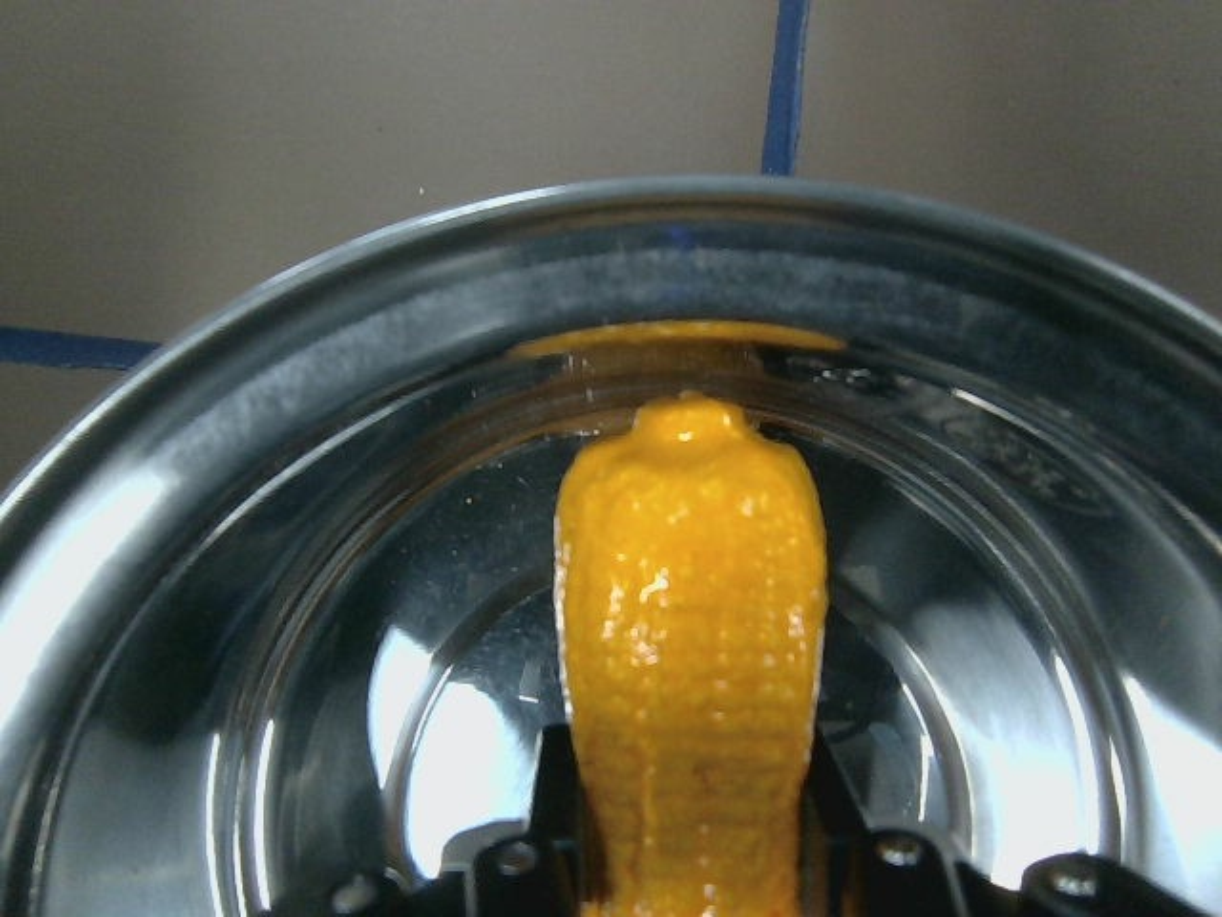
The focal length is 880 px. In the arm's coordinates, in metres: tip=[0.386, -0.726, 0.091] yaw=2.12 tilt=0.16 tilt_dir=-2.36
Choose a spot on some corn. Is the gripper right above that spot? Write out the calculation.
Corn: at (692, 652)
Going straight down, the gripper lands at: (682, 784)
Offset right in the picture ≈ 0.001 m
Offset up in the picture ≈ 0.029 m
Picture right, in the arm's axes = (cos(yaw), sin(yaw)) = (cos(2.12), sin(2.12)) = (-0.522, 0.853)
Picture up, in the arm's axes = (-sin(yaw), cos(yaw)) = (-0.853, -0.522)
Move = offset right × picture right + offset up × picture up = 0.001 × (-0.522, 0.853) + 0.029 × (-0.853, -0.522) = (-0.025, -0.014) m
Target = tip + move = (0.386, -0.726) + (-0.025, -0.014) = (0.361, -0.740) m
Distance to move = √((-0.025)² + (-0.014)²) = 0.029 m
Lined up (within 0.02 m)? 0.029 ≥ 0.02, so no
